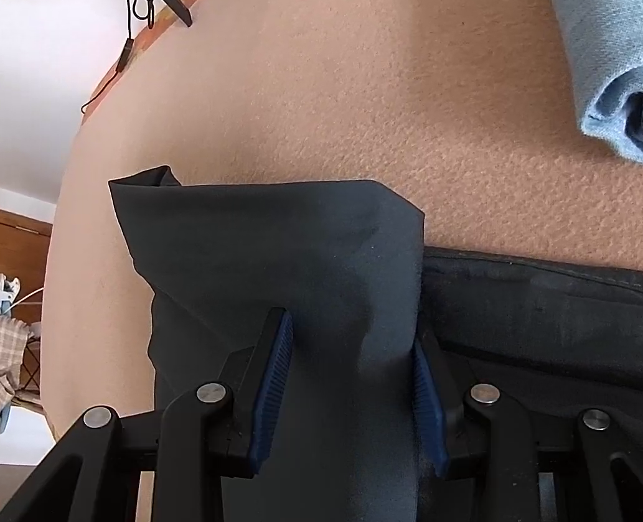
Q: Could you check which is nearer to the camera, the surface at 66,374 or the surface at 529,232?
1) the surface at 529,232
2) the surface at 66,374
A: 1) the surface at 529,232
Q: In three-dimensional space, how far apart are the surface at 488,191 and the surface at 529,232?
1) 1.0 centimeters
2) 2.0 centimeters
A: 2) 2.0 centimeters
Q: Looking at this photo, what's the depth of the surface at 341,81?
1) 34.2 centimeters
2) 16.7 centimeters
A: 2) 16.7 centimeters
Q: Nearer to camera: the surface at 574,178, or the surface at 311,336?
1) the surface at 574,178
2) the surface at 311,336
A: 1) the surface at 574,178
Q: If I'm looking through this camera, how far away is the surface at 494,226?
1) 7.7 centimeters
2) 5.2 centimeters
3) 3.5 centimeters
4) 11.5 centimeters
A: 4) 11.5 centimeters
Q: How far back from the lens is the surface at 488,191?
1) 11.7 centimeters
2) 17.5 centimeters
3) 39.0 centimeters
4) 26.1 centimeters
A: 1) 11.7 centimeters
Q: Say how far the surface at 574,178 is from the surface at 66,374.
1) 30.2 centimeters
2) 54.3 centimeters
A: 2) 54.3 centimeters
